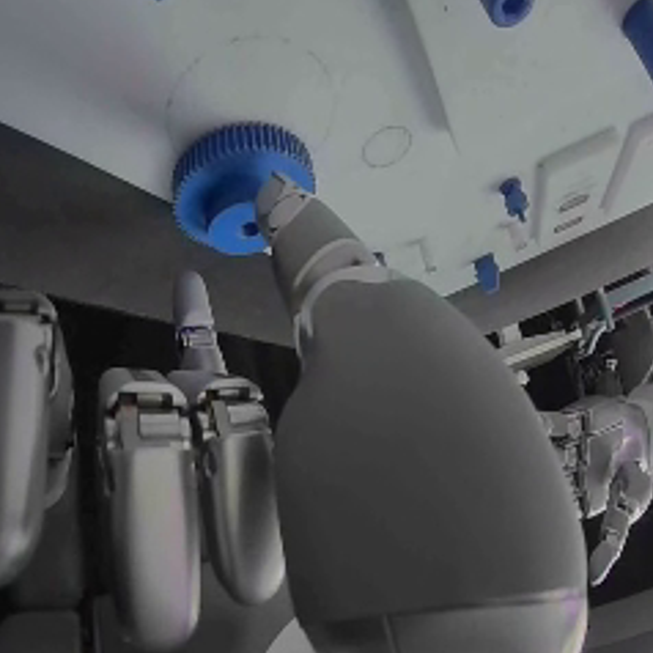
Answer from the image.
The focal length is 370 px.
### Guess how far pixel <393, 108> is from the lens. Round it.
Looks like 14 centimetres.

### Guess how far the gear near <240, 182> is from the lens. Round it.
Looks like 13 centimetres.

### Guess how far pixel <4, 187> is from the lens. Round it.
Looks like 11 centimetres.

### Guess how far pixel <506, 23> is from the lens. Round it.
Looks like 8 centimetres.

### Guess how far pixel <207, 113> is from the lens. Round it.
Looks like 11 centimetres.

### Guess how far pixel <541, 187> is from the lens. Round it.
Looks like 21 centimetres.

